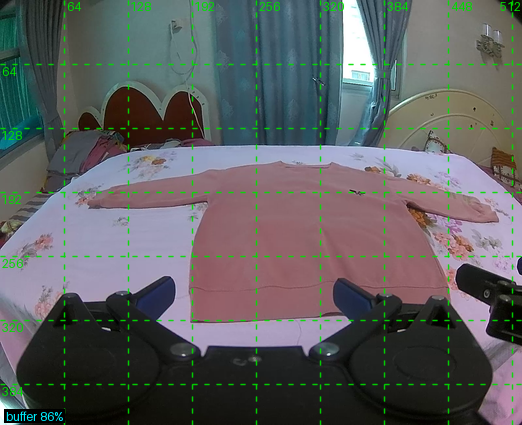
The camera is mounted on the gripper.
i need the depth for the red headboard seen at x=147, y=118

1.70 m.

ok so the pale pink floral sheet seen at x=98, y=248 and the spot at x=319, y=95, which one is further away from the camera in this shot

The spot at x=319, y=95.

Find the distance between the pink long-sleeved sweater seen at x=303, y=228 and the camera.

0.48 m.

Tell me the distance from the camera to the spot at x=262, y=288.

0.37 m.

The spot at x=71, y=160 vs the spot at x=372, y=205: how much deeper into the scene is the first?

0.87 m.

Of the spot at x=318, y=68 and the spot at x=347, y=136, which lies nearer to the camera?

The spot at x=318, y=68.

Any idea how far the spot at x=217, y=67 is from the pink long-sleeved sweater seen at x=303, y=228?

1.53 m.

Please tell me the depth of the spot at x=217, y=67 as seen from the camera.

1.46 m.

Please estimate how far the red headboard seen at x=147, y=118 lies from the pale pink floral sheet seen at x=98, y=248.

1.63 m.

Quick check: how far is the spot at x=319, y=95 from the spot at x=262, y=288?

1.49 m.

